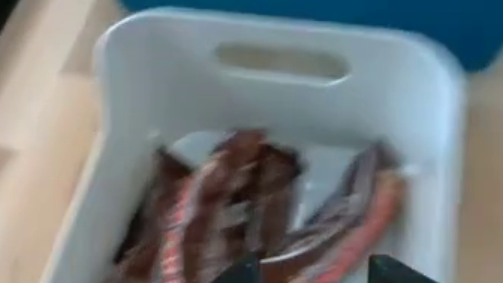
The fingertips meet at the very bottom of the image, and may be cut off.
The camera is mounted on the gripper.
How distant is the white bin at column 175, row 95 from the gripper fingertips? 145 mm
